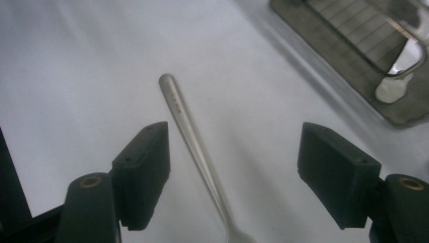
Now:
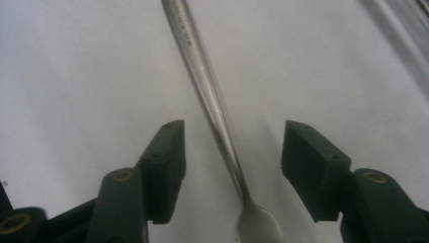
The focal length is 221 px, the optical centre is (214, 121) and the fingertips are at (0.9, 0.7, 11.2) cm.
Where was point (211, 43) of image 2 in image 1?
[195, 109]
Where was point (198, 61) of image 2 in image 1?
[186, 122]
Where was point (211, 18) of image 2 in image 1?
[194, 92]
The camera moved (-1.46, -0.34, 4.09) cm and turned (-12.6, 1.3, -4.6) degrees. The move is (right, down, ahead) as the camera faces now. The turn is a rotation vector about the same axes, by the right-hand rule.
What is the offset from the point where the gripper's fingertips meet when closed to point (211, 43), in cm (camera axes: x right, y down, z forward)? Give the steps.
Match in image 1: (195, 109)
Lens distortion: small
With the camera's turn undone = (195, 109) rotated by (12.6, -1.3, 4.6) degrees = (192, 57)
Disparity in x = 192 - 211 = -19 px
Pixels from centre = 192 - 214 = -22 px
Depth = (focal length * move right - pixels from centre * move ahead) / disparity = (221 * (-1.46) - (-22) * 4.09) / (-19) = (-322.66 - (-89.98)) / (-19) = -232.68 / (-19) = 12.2 cm
Right of the camera = (x - centre x) * depth / focal length = (211 - 214) * 12.2 / 221 = -0.2 cm
Down from the camera = (y - centre y) * depth / focal length = (43 - 121) * 12.2 / 221 = -4.3 cm
Offset = (right, down, depth) - fingertips = (-0.2, -4.3, 12.2) - (0.9, 0.7, 11.2) = (-1.1, -5.0, 1.0) cm
If I closed now, would that point be between the fingertips? no
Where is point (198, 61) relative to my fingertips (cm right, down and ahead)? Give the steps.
Match in image 1: (186, 122)
Lens distortion: small
With the camera's turn undone = (186, 122) rotated by (12.6, -1.3, 4.6) degrees = (182, 70)
Disparity in x = 182 - 198 = -16 px
Pixels from centre = 182 - 214 = -32 px
Depth = (focal length * move right - pixels from centre * move ahead) / disparity = (221 * (-1.46) - (-32) * 4.09) / (-16) = (-322.66 - (-130.88)) / (-16) = -191.78 / (-16) = 12.0 cm
Right of the camera = (x - centre x) * depth / focal length = (198 - 214) * 12.0 / 221 = -0.9 cm
Down from the camera = (y - centre y) * depth / focal length = (61 - 121) * 12.0 / 221 = -3.3 cm
Offset = (right, down, depth) - fingertips = (-0.9, -3.3, 12.0) - (0.9, 0.7, 11.2) = (-1.8, -4.0, 0.8) cm
If I closed now, would that point be between the fingertips? no
